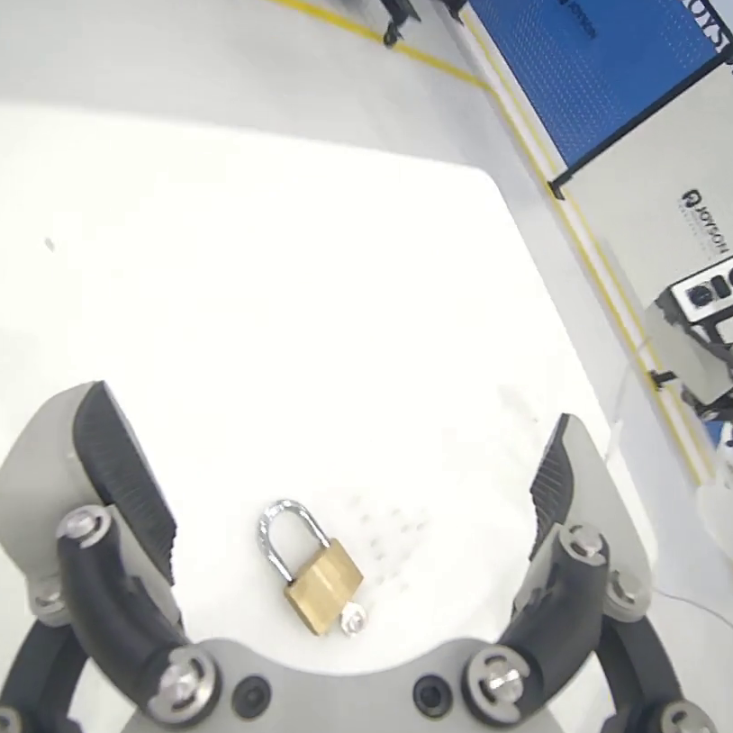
A grasp on the lock @ x=323, y=585 requires a jaw opening of about 4.2 centimetres.
At full length, the lock @ x=323, y=585 measures close to 9.6 centimetres.
From the viewpoint of this photo, the lock @ x=323, y=585 is 24.9 centimetres away.
